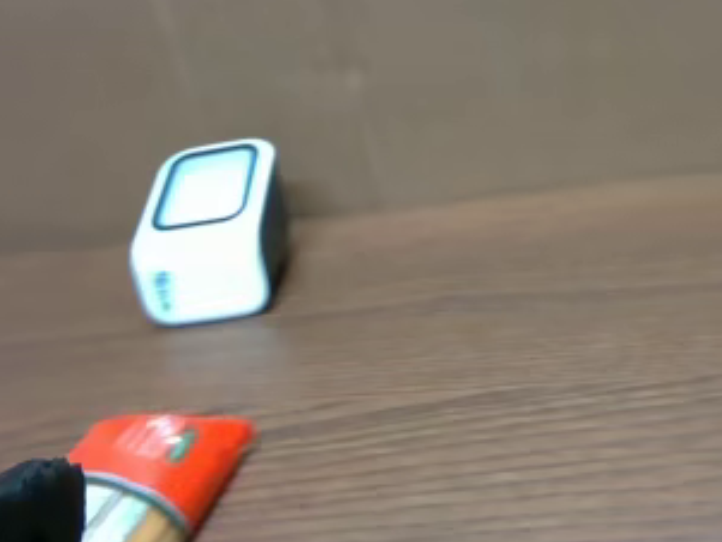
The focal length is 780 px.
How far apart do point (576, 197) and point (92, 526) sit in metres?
0.406

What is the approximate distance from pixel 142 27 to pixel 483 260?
1.114ft

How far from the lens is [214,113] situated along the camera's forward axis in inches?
26.12

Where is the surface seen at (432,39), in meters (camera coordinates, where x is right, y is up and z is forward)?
(0.056, 0.178, 0.585)

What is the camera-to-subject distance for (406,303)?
0.517m

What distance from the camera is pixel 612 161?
59.6cm

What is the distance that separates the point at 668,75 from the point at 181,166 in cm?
37.3

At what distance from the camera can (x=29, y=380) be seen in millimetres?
549

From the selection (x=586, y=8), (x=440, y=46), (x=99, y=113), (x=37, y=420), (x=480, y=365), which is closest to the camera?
(x=480, y=365)

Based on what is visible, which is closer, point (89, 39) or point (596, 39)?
point (596, 39)

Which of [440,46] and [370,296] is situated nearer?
[370,296]

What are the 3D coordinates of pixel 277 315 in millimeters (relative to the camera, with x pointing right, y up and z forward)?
(-55, -29, 542)

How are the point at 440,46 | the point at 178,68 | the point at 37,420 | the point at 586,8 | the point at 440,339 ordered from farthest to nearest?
the point at 178,68 → the point at 440,46 → the point at 586,8 → the point at 37,420 → the point at 440,339

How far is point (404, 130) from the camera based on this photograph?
0.628 metres

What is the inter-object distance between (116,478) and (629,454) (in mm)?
231

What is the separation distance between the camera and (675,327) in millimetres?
420

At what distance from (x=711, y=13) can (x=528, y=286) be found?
0.243 metres

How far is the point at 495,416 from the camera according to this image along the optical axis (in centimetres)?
39.5

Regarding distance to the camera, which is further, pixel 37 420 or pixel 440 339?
pixel 37 420

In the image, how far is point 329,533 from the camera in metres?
0.356

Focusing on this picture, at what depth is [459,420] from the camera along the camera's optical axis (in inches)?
15.70

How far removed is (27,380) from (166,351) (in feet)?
0.316

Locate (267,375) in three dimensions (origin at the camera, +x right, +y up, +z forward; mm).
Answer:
(-54, -62, 482)
